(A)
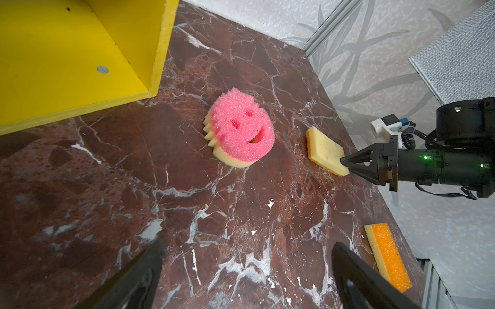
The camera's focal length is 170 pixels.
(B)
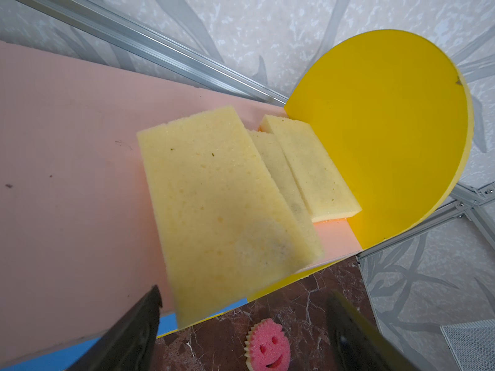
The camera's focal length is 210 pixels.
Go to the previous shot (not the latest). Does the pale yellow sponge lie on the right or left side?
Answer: Right
